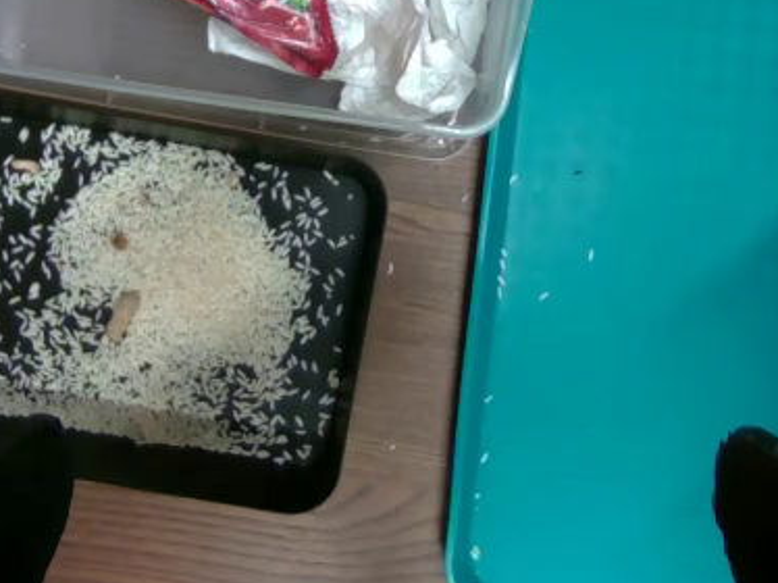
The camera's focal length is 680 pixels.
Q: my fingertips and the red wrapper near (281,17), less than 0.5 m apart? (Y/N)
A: Y
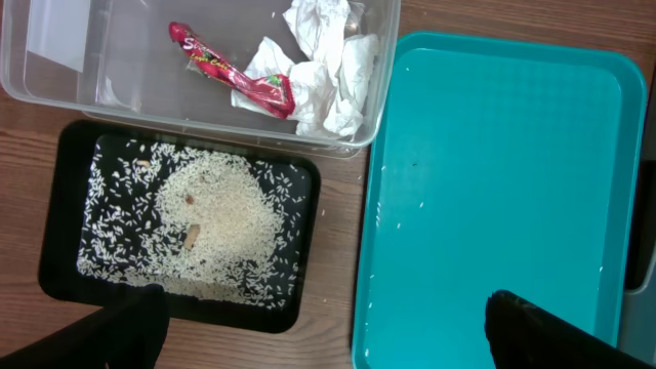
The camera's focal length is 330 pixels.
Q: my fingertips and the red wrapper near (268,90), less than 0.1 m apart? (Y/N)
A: N
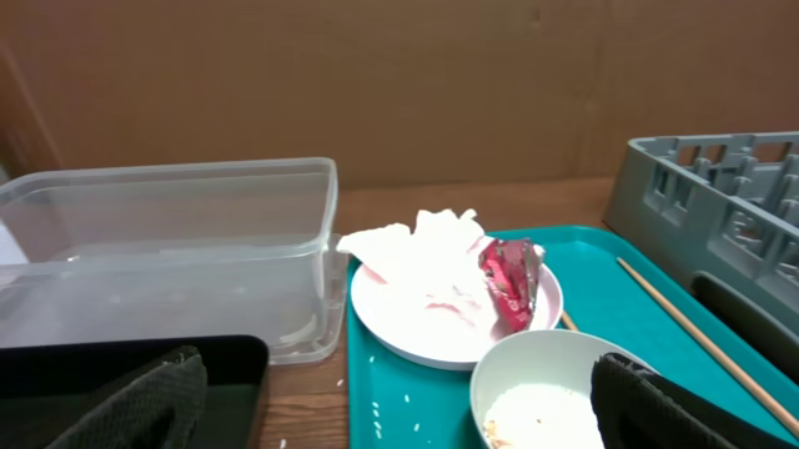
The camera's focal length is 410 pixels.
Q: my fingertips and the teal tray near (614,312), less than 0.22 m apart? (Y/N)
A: N
